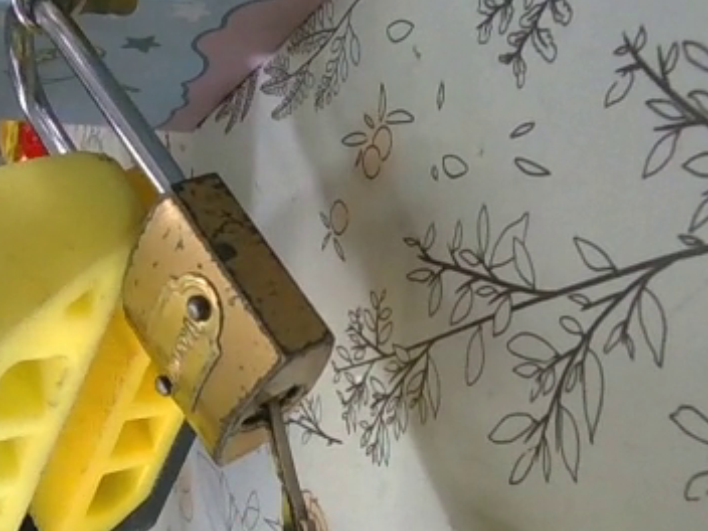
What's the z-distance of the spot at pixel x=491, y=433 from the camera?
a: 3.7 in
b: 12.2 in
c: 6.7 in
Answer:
a
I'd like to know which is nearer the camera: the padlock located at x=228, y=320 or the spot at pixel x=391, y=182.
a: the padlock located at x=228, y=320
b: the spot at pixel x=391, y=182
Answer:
a
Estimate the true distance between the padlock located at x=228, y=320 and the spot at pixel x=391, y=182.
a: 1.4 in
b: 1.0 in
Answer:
a
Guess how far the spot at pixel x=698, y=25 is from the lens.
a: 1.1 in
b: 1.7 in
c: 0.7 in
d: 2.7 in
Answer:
d
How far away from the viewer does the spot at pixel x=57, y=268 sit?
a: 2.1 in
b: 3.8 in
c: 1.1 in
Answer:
b
